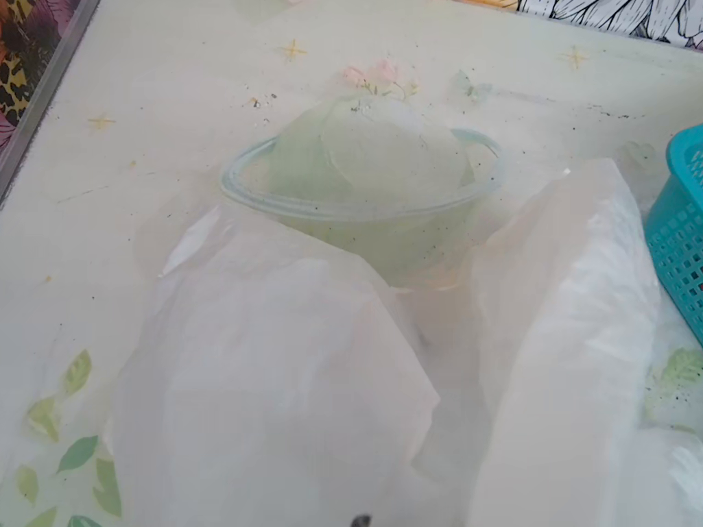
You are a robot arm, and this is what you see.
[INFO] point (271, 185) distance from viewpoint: 43.3 cm
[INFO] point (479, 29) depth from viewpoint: 54.8 cm
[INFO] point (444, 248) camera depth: 42.0 cm
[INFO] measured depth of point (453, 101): 49.5 cm
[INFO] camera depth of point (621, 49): 55.8 cm
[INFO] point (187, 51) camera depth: 48.9 cm
